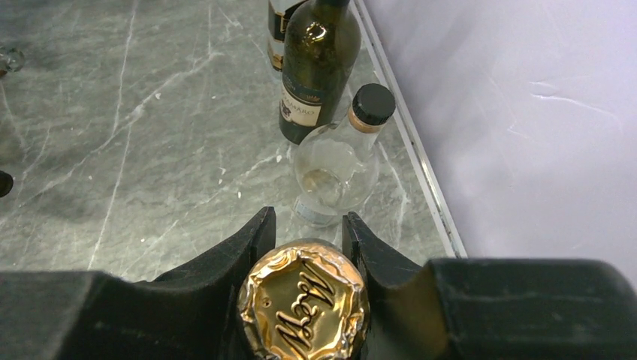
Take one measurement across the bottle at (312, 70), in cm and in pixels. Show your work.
True size ≈ 6.9 cm
Edges: (283, 68), (349, 74)
Apparent size = sqrt((349 - 283)^2 + (74 - 68)^2) = 66 px
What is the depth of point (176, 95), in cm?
46.8
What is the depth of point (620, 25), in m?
0.261
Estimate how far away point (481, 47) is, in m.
0.396
